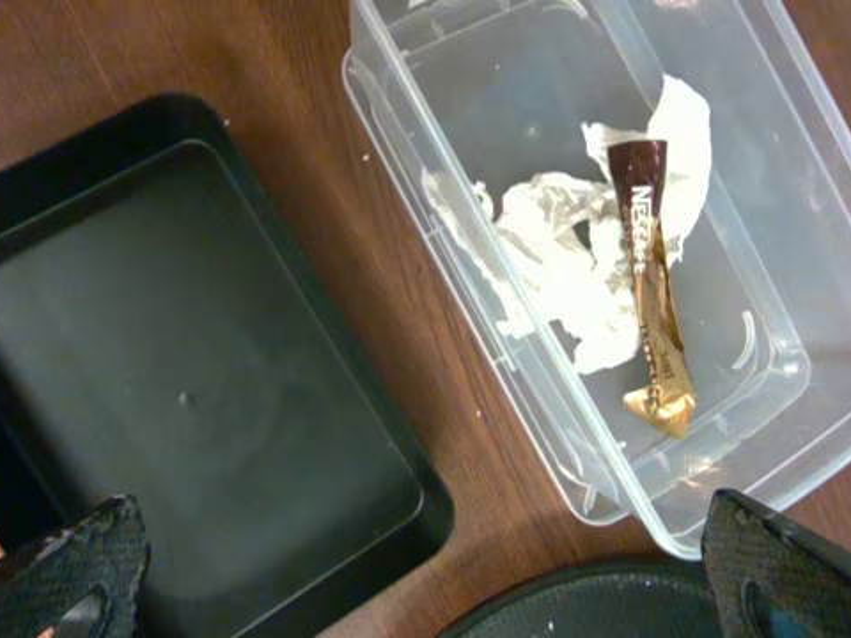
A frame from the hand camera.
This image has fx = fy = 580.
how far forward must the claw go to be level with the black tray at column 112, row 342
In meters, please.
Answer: 0.201
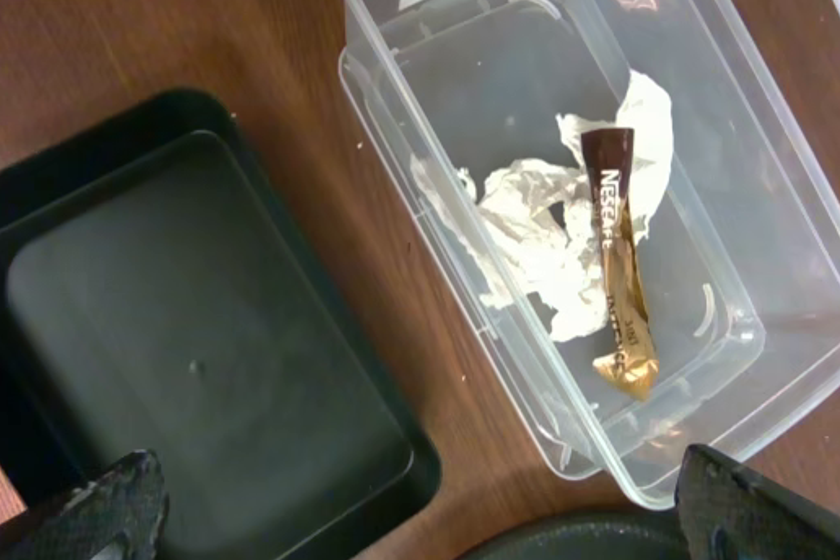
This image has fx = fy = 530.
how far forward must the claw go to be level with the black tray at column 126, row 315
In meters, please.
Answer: 0.200
